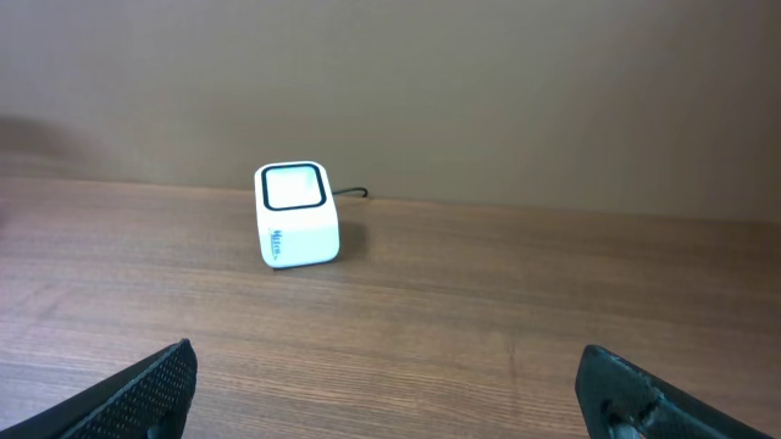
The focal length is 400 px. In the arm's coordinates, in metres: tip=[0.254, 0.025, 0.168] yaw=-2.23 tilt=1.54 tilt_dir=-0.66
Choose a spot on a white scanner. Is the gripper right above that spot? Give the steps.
White scanner: pixel (297, 214)
Spot straight below the gripper: below the picture
Gap right in the picture ~ -0.101 m
Gap up in the picture ~ 0.334 m
Picture right, in the arm's axes = (cos(yaw), sin(yaw)) = (cos(-2.23), sin(-2.23)) = (-0.612, -0.790)
Picture up, in the arm's axes = (-sin(yaw), cos(yaw)) = (0.790, -0.612)
Move = gap right * picture right + gap up * picture up = -0.101 * (-0.612, -0.790) + 0.334 * (0.790, -0.612) = (0.326, -0.125) m
New position = tip + move = (0.254, 0.025) + (0.326, -0.125) = (0.580, -0.100) m
Distance to move = sqrt(0.326**2 + (-0.125)**2) = 0.349 m
Lined up (within 0.02 m)? 0.349 >= 0.02, so no
